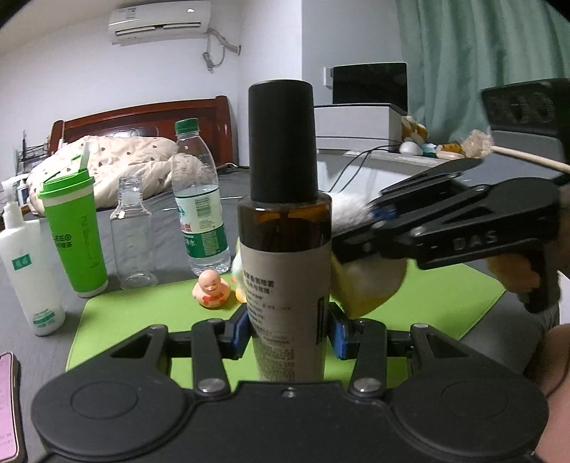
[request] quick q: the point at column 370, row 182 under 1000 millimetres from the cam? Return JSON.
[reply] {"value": true}
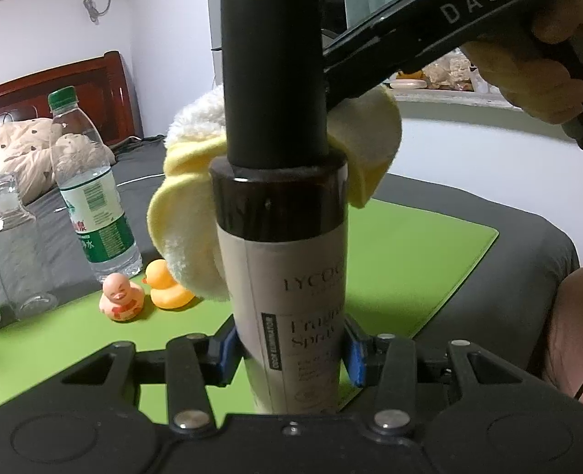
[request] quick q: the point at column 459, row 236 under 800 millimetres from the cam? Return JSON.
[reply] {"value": true}
